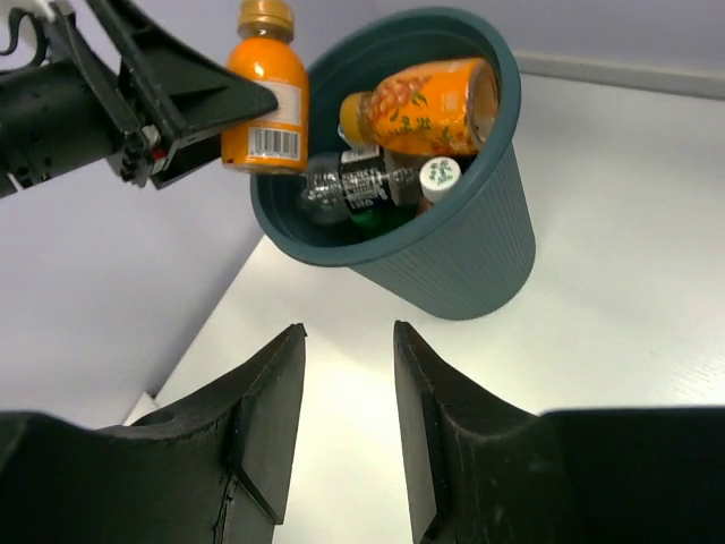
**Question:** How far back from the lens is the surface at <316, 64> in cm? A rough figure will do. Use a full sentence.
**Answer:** The surface at <316, 64> lies at roughly 40 centimetres from the camera.

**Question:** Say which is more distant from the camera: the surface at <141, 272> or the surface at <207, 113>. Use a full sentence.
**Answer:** Depth comparison of the surface at <141, 272> and the surface at <207, 113>: the farther is the surface at <141, 272>.

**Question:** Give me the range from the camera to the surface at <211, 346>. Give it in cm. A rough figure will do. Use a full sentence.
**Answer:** Along the camera's viewing axis, the surface at <211, 346> is 70 centimetres out.

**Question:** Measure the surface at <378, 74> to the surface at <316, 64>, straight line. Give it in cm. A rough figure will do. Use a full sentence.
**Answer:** A string stretched from the surface at <378, 74> to the surface at <316, 64> would measure 6 centimetres.

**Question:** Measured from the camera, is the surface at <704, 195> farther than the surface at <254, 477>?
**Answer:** yes

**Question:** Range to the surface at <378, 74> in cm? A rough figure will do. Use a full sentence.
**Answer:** The estimated depth of the surface at <378, 74> from the camera is 41 centimetres.

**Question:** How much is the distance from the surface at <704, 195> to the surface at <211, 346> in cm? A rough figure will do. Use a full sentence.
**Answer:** Between the surface at <704, 195> and the surface at <211, 346>, the distance is 66 centimetres.

